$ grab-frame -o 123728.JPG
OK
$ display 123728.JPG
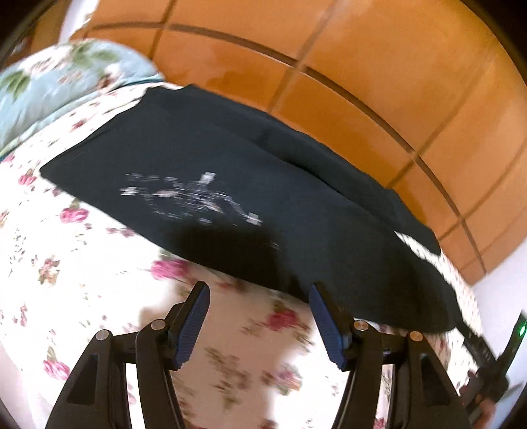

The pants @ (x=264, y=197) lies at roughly twenty-three centimetres from the camera.
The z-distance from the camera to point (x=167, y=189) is eighteen centimetres.
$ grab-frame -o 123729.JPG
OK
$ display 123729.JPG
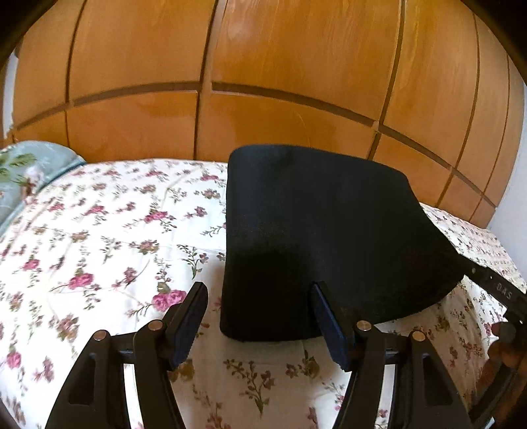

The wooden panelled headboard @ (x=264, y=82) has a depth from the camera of thirty-two centimetres.
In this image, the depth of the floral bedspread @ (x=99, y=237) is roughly seventeen centimetres.
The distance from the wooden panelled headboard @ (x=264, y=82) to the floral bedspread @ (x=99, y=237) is thirty-seven centimetres.
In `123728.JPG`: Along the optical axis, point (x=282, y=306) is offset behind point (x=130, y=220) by two centimetres.
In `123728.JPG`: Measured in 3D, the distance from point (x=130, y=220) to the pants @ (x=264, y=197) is fourteen centimetres.
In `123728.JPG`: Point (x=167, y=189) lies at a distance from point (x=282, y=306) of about fifteen centimetres.
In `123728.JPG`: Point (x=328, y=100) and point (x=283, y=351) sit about fifty centimetres from each other.
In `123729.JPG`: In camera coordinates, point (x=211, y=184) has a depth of thirty centimetres.
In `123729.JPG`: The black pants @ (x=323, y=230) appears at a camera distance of seventeen centimetres.
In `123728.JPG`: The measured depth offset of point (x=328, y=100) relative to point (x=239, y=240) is twenty-one centimetres.
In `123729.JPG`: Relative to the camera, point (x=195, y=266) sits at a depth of eighteen centimetres.
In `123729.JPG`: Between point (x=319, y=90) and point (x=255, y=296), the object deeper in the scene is point (x=319, y=90).
